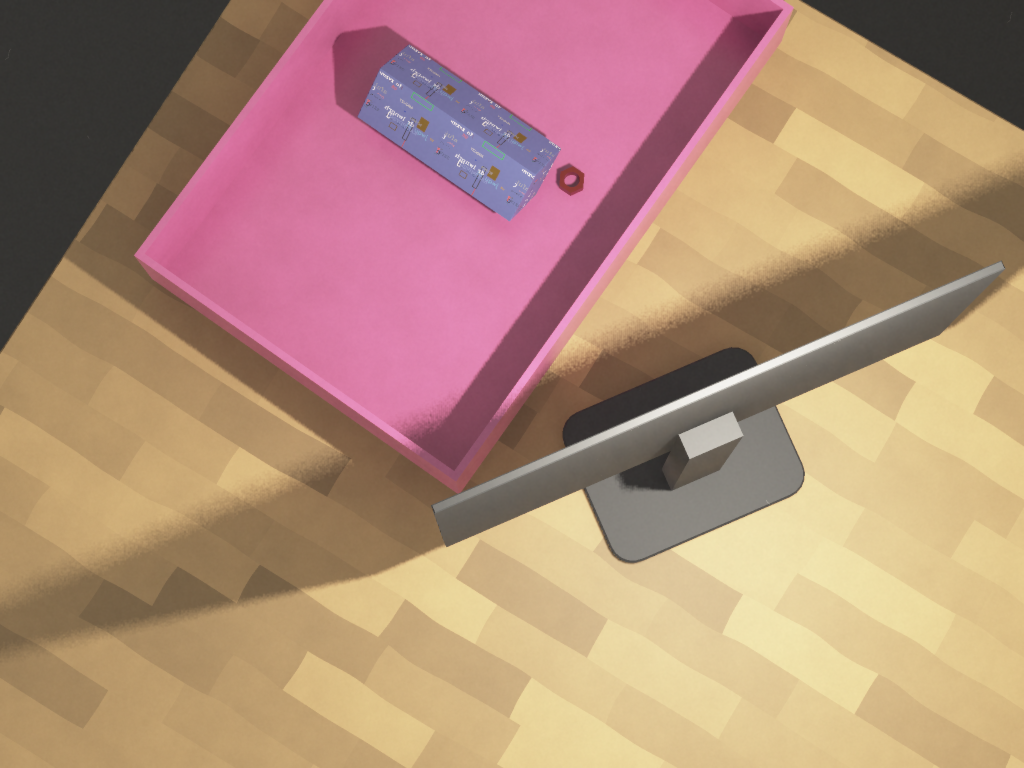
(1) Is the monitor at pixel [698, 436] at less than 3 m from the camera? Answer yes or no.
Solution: yes
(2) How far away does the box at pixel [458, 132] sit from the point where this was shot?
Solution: 2.47 m
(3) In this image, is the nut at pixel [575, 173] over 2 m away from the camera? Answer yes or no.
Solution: yes
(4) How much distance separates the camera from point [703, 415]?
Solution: 2.17 m
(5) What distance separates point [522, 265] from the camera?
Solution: 2.53 m
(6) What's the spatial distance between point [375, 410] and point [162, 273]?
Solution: 0.27 m
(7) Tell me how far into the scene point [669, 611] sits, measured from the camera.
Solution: 2.48 m
